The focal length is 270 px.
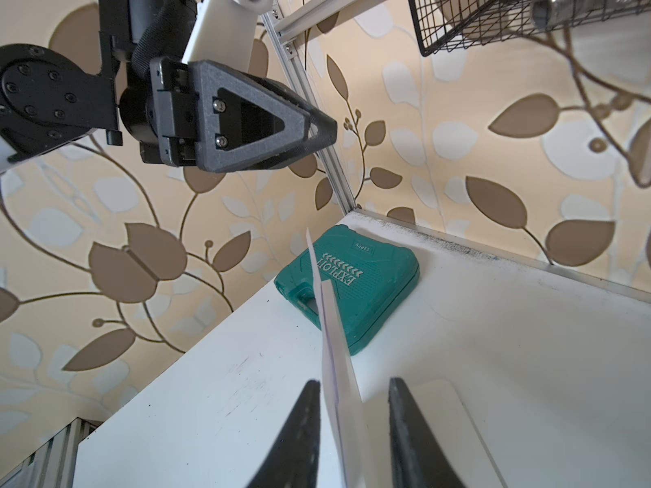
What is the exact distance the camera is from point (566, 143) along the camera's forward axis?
30.5cm

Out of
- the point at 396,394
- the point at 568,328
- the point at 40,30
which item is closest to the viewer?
the point at 396,394

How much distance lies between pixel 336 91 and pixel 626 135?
0.475 m

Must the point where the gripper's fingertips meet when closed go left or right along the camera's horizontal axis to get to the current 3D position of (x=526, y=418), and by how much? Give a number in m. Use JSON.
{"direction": "right", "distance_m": 0.209}

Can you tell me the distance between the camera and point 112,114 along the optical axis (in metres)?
0.245

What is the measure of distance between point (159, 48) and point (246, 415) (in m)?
0.443

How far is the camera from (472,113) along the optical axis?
377mm

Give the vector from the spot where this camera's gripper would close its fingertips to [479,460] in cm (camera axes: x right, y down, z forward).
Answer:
(15.0, 16.1, 17.6)

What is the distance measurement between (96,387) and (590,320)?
868mm

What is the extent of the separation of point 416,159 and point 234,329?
49.5 cm

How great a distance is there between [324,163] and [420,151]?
30.2 centimetres

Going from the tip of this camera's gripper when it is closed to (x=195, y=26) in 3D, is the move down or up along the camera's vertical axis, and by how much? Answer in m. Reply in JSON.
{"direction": "up", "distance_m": 0.205}

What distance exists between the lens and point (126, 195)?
545mm

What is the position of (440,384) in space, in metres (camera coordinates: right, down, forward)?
(0.149, 0.168, 0.343)

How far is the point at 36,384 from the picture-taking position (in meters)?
0.555

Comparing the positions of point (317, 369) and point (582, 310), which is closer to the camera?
point (582, 310)

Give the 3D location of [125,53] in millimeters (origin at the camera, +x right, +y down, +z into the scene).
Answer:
(-162, -145, 237)

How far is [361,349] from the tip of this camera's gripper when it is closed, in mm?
352

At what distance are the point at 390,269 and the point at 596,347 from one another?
0.273 m

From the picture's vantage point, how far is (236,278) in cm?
70.4

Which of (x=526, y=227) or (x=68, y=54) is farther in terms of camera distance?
(x=68, y=54)

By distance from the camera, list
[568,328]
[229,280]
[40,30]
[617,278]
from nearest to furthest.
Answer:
[568,328]
[617,278]
[40,30]
[229,280]

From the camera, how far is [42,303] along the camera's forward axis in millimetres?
527

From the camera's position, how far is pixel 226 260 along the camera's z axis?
0.678 metres

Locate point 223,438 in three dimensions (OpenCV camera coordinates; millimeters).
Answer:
(-148, 269, 427)

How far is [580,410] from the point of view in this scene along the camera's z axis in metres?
0.264

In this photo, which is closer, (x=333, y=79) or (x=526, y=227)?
(x=526, y=227)
